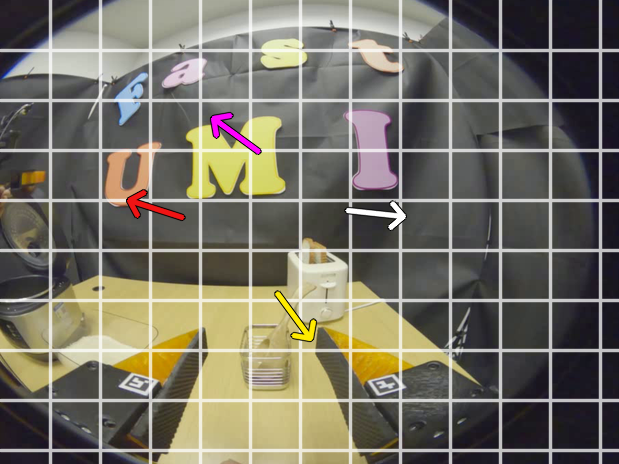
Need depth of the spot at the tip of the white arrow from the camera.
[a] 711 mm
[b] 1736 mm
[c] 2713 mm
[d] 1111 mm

[a]

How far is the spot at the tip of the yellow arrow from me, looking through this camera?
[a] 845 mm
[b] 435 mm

[b]

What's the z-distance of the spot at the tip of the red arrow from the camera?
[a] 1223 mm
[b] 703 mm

[b]

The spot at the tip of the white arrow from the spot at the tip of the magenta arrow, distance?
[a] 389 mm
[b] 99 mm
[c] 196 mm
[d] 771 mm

[d]

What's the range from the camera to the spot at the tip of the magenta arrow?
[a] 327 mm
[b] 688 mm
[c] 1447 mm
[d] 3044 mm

[b]

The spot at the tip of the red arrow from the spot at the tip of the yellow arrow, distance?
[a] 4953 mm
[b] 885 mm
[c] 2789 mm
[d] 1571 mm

[b]

